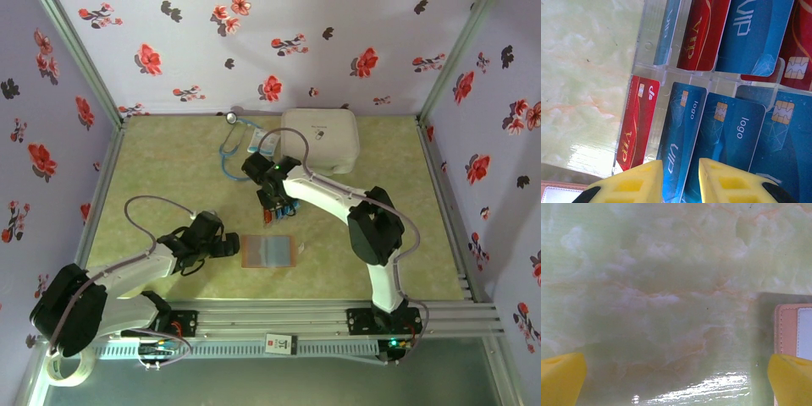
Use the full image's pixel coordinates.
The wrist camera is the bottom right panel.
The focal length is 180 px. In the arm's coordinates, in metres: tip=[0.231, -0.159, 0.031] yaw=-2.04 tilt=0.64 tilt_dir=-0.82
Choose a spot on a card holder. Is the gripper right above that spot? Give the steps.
Card holder: at (786, 330)
Going straight down, the gripper lands at: (668, 343)
Offset right in the picture ≈ 0.081 m
Offset up in the picture ≈ 0.008 m
Picture right, in the arm's axes = (cos(yaw), sin(yaw)) = (cos(-2.04), sin(-2.04)) = (-0.452, -0.892)
Picture up, in the arm's axes = (-sin(yaw), cos(yaw)) = (0.892, -0.452)
Move = offset right · picture right + offset up · picture up = 0.081 · (-0.452, -0.892) + 0.008 · (0.892, -0.452) = (-0.029, -0.076) m
Target = tip + move = (0.231, -0.159) + (-0.029, -0.076) = (0.202, -0.235) m
Length of the move = √((-0.029)² + (-0.076)²) = 0.081 m
Lined up (within 0.02 m)? 0.081 ≥ 0.02, so no
